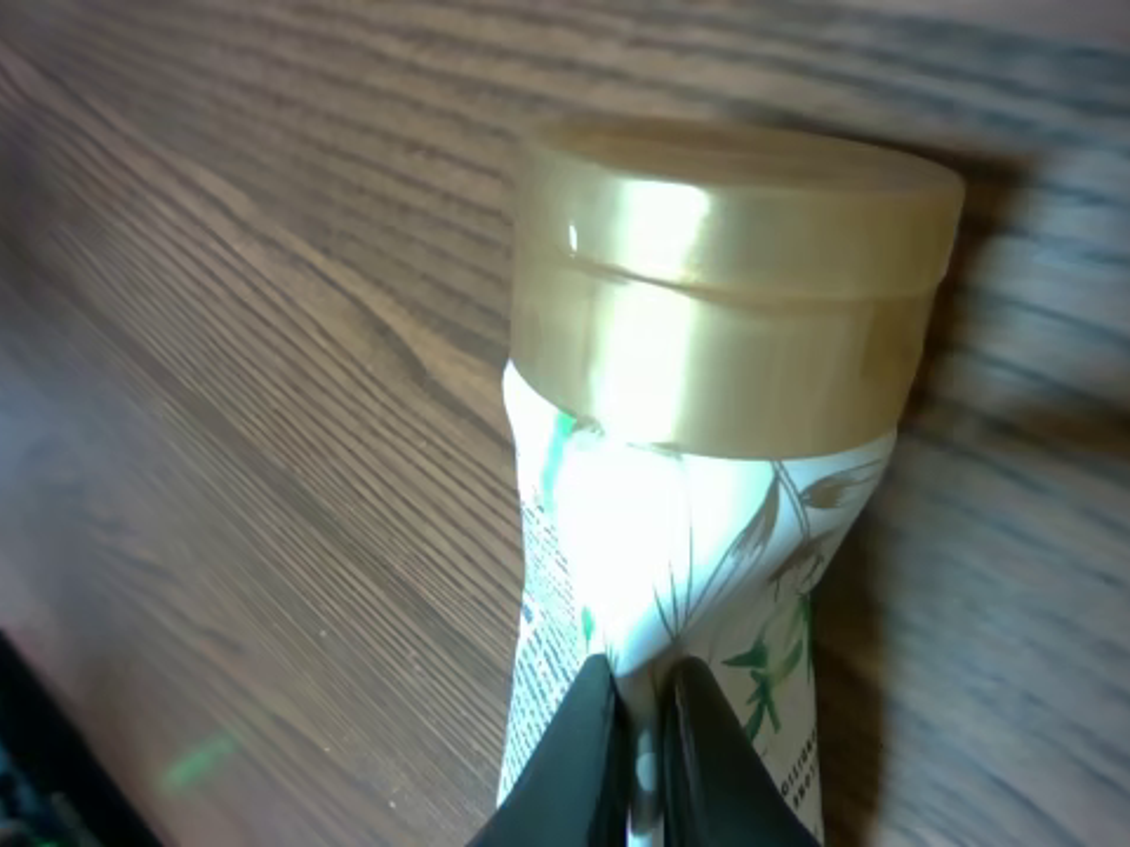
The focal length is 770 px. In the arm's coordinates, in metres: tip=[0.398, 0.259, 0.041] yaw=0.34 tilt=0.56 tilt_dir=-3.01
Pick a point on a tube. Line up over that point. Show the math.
Tube: pixel (733, 248)
Going straight down, the gripper lands at: (786, 550)
Error right in the picture ≈ 0.004 m
Error up in the picture ≈ 0.055 m
Picture right, in the arm's axes = (cos(yaw), sin(yaw)) = (cos(0.34), sin(0.34)) = (0.943, 0.333)
Picture up, in the arm's axes = (-sin(yaw), cos(yaw)) = (-0.333, 0.943)
Move = error right × picture right + error up × picture up = 0.004 × (0.943, 0.333) + 0.055 × (-0.333, 0.943) = (-0.015, 0.053) m
Target = tip + move = (0.398, 0.259) + (-0.015, 0.053) = (0.383, 0.312) m
Distance to move = √((-0.015)² + 0.053²) = 0.055 m
Already lined up (within 0.02 m)? 0.055 ≥ 0.02, so no
